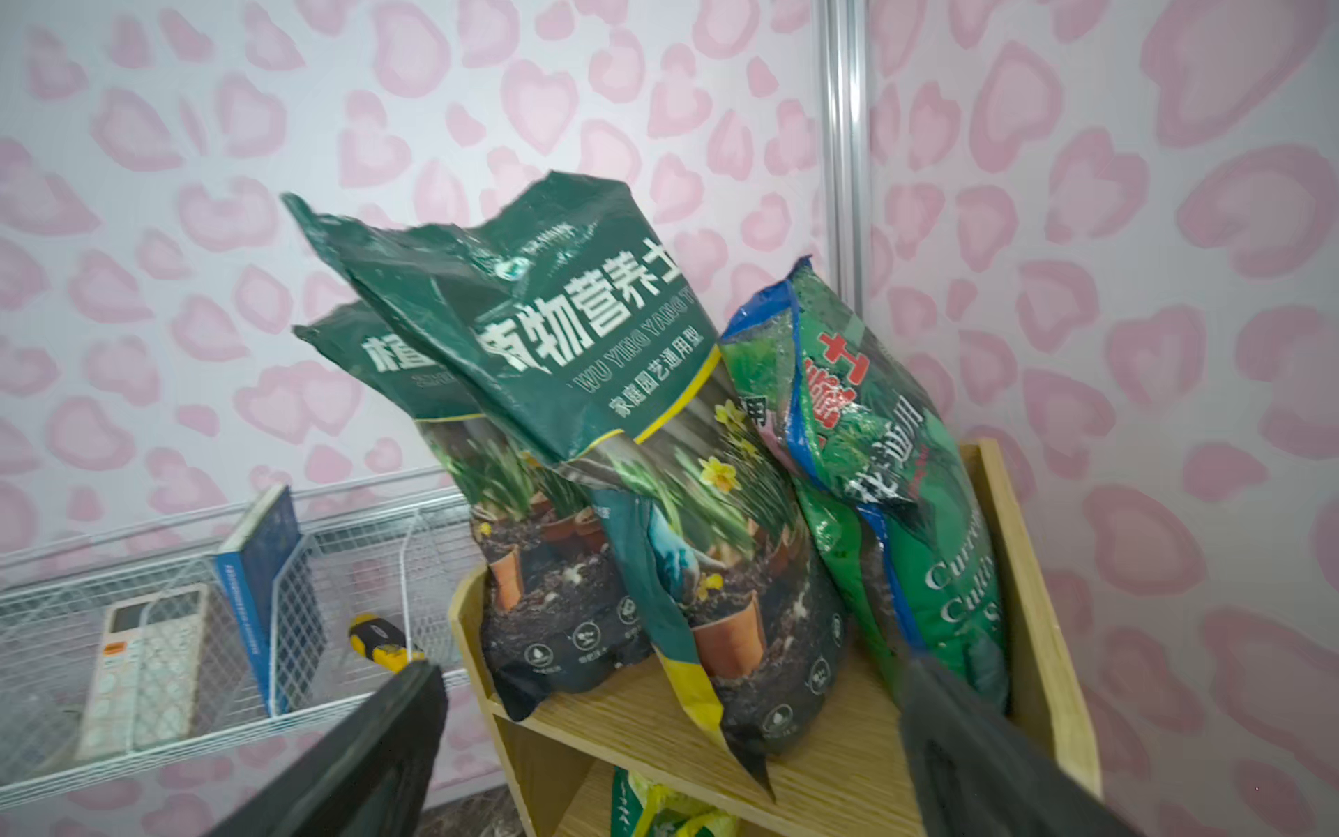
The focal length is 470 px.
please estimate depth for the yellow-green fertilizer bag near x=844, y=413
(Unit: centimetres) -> 23 cm
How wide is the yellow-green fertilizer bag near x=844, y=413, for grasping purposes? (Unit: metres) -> 0.09 m
